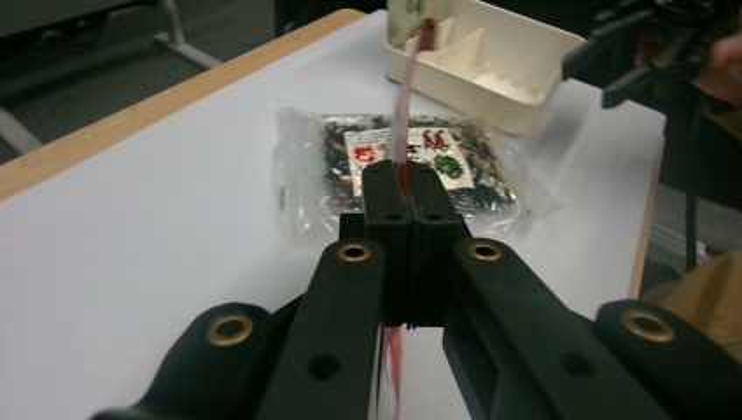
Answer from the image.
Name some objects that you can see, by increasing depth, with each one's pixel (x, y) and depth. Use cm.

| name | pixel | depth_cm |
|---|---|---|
| clear plastic food bag | [321, 160] | 39.2 |
| beige plastic tray | [501, 67] | 56.0 |

